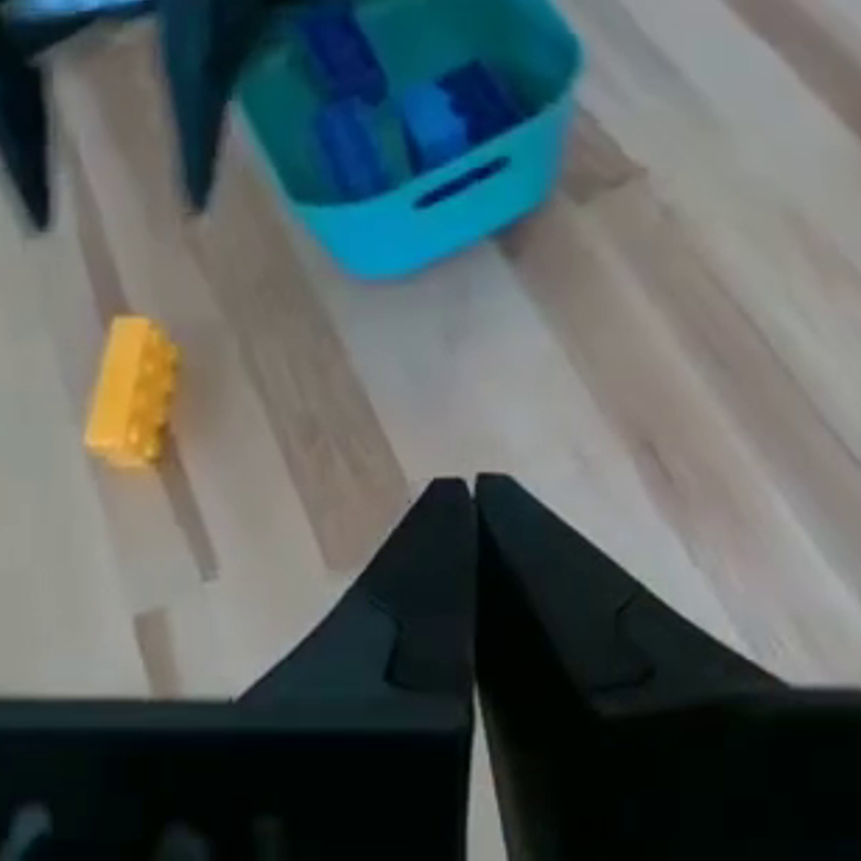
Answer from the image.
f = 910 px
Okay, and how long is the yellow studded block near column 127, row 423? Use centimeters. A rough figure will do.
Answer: about 7 cm
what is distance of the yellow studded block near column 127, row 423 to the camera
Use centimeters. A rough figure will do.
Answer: about 41 cm
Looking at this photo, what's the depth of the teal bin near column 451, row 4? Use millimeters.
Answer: about 504 mm
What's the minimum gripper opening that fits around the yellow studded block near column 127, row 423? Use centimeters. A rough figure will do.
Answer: about 3 cm
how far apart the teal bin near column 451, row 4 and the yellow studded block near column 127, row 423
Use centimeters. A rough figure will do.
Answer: about 29 cm
